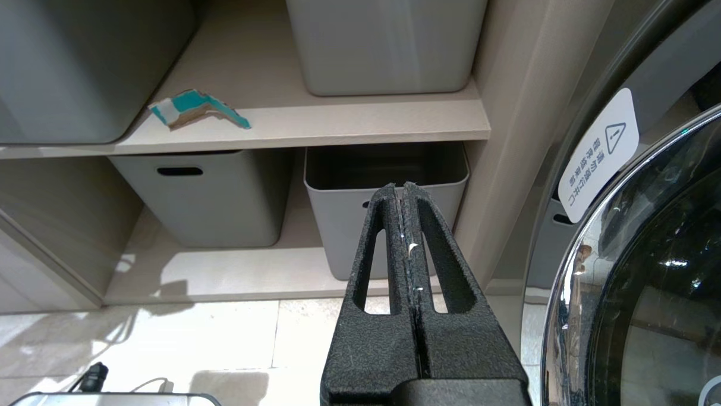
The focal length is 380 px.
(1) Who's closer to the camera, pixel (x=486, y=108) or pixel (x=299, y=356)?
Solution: pixel (x=486, y=108)
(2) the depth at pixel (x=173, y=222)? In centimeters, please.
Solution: 78.3
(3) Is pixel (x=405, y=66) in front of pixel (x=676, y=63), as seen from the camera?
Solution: No.
